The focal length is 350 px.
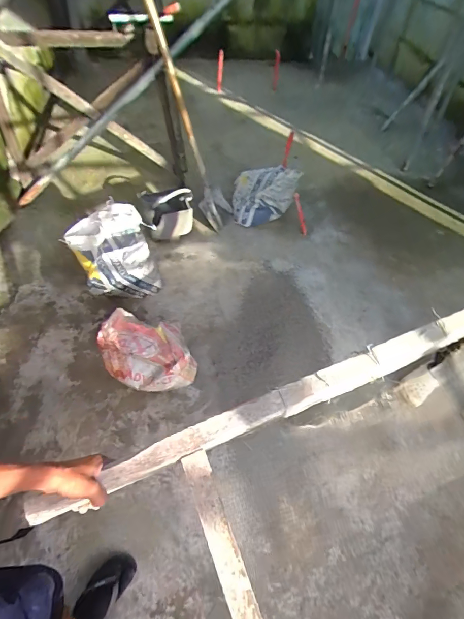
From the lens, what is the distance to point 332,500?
127.6 centimetres

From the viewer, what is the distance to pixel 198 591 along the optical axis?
109.9 centimetres

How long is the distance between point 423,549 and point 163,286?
1531 mm

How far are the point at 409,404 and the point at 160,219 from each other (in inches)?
59.18

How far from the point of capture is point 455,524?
126.2 cm

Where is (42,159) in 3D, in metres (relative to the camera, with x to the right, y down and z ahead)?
(-1.036, -0.822, 1.910)

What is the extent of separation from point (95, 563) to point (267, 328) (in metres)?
1.120

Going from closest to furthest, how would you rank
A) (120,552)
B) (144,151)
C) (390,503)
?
(120,552) → (390,503) → (144,151)

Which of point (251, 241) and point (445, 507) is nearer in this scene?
point (445, 507)

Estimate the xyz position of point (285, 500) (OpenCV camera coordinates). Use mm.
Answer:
(193, 693, 1268)

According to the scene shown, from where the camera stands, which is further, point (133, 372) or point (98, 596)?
point (133, 372)

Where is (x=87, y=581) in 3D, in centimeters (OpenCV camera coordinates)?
(-44.1, 83.1, 106.5)

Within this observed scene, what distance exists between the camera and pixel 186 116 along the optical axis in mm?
1772

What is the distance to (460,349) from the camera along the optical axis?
75.9 cm

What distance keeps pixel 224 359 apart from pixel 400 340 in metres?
0.970

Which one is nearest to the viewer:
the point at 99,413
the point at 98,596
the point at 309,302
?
the point at 98,596

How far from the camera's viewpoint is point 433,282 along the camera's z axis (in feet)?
6.714

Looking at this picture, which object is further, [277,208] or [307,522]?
[277,208]

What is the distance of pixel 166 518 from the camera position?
1217 mm

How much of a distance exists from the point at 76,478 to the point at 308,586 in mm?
974

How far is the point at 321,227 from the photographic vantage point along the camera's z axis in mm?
2294

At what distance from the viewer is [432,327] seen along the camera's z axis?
2.371 ft

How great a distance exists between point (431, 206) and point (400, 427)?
177.2 centimetres
